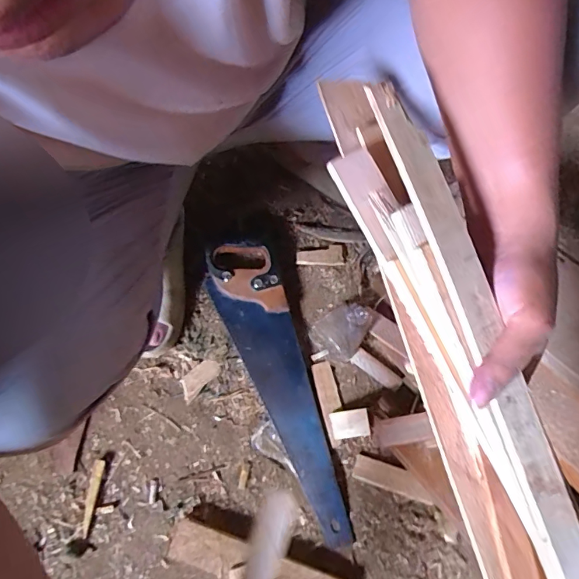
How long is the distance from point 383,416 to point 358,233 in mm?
310

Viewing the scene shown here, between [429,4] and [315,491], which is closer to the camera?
[429,4]

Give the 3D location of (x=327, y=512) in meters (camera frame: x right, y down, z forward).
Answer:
(0.056, 0.329, 0.648)

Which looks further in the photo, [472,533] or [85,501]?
[85,501]

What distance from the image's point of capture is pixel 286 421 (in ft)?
2.223

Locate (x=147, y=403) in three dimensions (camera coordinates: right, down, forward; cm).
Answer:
(-22.3, 17.9, 68.9)

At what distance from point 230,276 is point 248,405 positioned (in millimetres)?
209

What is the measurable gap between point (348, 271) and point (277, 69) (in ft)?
1.310

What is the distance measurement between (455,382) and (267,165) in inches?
23.04

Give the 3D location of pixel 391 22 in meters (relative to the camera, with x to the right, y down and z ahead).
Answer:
(0.091, -0.238, 0.391)

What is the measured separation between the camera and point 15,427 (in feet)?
0.954

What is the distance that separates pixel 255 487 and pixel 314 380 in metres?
0.182

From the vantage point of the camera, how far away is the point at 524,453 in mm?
298

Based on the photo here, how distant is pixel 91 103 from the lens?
0.823 feet

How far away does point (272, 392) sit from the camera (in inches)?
27.06

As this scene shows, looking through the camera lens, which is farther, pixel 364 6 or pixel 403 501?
pixel 403 501

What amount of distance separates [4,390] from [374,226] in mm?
280

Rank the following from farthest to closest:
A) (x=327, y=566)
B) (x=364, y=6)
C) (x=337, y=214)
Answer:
(x=337, y=214)
(x=327, y=566)
(x=364, y=6)

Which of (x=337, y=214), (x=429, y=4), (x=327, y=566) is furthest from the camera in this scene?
(x=337, y=214)

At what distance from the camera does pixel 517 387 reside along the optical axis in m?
0.300

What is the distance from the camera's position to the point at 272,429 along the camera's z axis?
0.679 meters

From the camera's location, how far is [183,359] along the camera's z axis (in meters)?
0.703

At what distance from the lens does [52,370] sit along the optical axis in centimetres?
31.0
